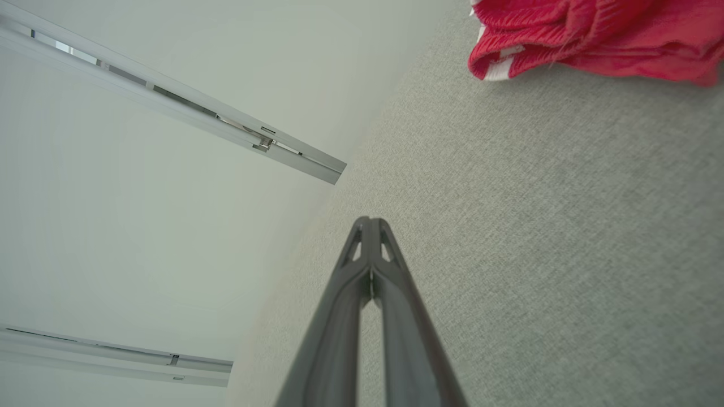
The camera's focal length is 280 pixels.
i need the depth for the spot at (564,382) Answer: 4.5 inches
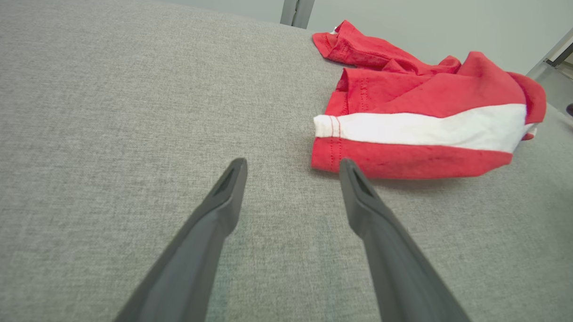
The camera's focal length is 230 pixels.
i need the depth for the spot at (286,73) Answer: 8.6 inches
